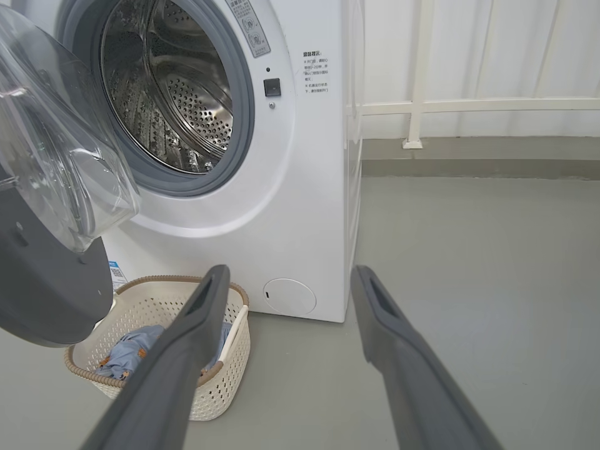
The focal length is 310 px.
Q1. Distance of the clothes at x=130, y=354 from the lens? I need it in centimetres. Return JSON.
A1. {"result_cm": 48.1}

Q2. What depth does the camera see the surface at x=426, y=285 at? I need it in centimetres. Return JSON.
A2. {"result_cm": 68.8}

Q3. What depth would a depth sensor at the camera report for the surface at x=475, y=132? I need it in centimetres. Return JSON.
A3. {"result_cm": 121.5}

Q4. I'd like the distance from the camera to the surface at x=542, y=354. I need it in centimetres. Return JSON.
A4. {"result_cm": 53.2}

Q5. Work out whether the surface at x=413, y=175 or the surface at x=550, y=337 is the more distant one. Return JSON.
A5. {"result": "surface at x=413, y=175"}

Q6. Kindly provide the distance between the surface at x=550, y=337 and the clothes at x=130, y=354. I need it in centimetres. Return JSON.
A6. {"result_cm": 71.7}

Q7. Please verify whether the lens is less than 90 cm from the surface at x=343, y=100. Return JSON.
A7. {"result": true}

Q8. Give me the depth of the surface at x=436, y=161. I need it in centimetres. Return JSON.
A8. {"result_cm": 108.9}

